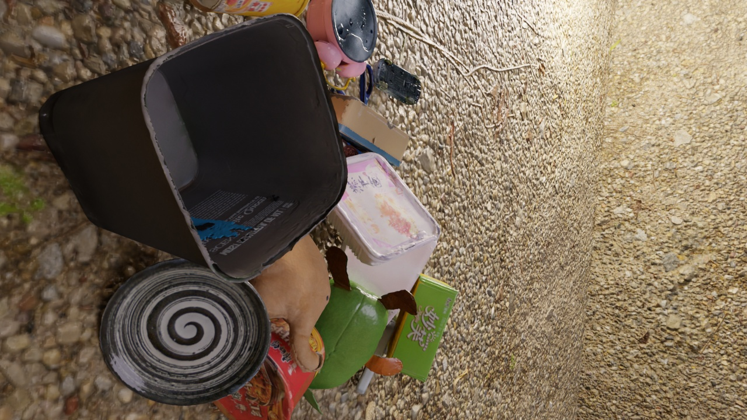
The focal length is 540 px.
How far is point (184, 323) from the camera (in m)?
0.58
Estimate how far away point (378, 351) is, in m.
0.94
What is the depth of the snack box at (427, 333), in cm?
94.9
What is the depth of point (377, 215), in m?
0.74
